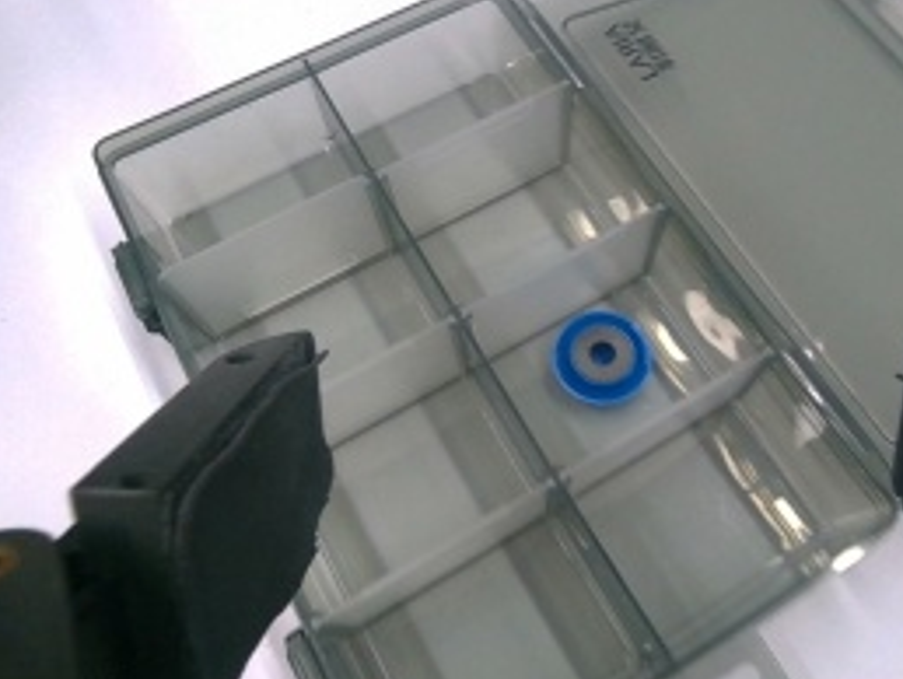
What width must the gripper clear to close on the blue disc?
0.028 meters
Please report the distance between the lens and the lid at column 880, row 190.
0.255 meters
